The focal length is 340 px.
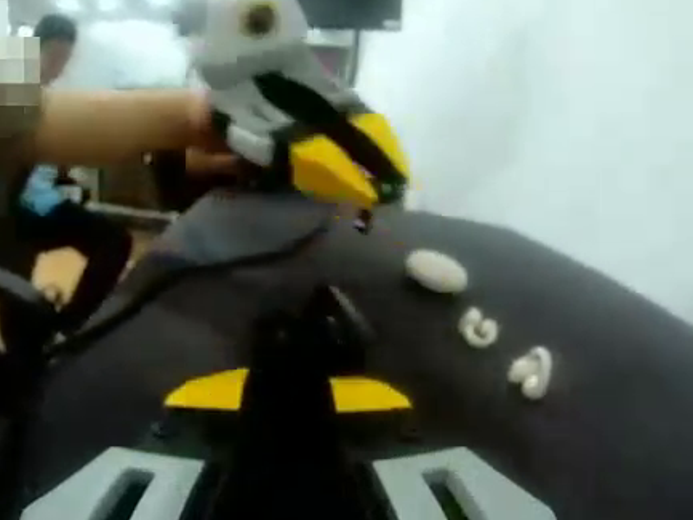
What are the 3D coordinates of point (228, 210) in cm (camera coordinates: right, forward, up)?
(-16.3, 44.7, 6.8)

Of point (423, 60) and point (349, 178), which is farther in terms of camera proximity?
point (423, 60)

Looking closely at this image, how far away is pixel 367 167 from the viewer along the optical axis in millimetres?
183

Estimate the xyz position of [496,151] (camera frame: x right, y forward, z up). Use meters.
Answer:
(0.431, 0.851, 0.285)

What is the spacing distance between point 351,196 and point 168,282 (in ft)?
0.472

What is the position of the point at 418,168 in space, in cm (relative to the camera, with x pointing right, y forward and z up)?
(29.7, 131.4, 35.7)

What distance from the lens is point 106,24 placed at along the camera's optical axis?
174.7 centimetres

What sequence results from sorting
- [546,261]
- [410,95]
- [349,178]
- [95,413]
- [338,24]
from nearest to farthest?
[95,413] < [349,178] < [546,261] < [338,24] < [410,95]

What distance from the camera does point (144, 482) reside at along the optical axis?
5.2cm

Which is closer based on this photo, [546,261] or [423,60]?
[546,261]

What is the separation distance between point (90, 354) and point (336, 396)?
11.9 centimetres

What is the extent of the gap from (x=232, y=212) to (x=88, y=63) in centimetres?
280.5

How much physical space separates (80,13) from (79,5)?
3.78 inches

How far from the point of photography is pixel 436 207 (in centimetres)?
118.4

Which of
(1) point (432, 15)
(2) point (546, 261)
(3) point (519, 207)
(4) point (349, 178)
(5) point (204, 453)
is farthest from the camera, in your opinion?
(1) point (432, 15)

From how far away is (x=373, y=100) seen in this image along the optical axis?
1.799m

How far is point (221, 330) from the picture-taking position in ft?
0.582

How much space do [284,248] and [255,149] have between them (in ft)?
0.548

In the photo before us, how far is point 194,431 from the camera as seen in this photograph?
69 millimetres

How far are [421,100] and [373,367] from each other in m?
1.326

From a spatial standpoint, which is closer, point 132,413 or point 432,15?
point 132,413

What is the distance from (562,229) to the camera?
2.083ft

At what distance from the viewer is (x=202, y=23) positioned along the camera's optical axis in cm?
15.8
